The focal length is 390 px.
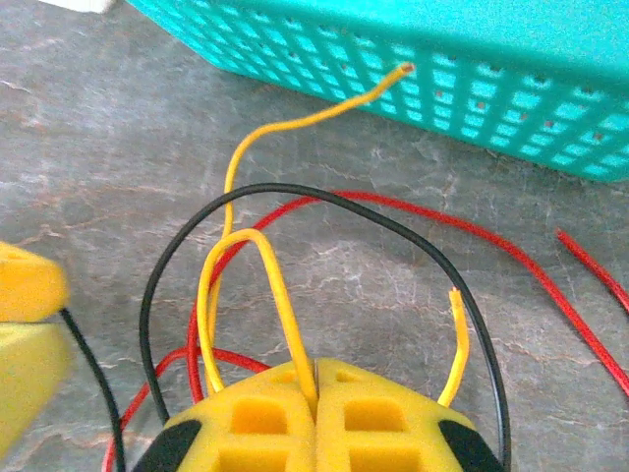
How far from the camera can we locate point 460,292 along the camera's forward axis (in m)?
0.137

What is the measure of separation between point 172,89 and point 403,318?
159 mm

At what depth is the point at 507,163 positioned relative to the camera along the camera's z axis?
0.153 metres

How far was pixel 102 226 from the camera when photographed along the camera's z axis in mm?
185

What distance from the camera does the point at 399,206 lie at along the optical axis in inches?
6.17

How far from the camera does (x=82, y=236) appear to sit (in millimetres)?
185

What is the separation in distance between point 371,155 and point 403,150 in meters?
0.014

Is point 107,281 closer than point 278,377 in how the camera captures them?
No

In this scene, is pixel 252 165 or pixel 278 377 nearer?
pixel 278 377

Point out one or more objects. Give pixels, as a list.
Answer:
- yellow cable (241, 235)

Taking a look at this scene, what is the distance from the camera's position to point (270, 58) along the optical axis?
140mm

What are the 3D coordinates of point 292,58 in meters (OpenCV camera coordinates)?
(-0.009, -0.061, 0.133)

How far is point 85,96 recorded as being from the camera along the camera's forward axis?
0.208m

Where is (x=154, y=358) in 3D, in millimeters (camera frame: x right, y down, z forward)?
(-70, 53, 163)

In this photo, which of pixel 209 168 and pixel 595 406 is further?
pixel 209 168

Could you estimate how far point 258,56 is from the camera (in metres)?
0.143

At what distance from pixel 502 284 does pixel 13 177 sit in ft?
0.803

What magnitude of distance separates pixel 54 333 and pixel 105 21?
0.659ft
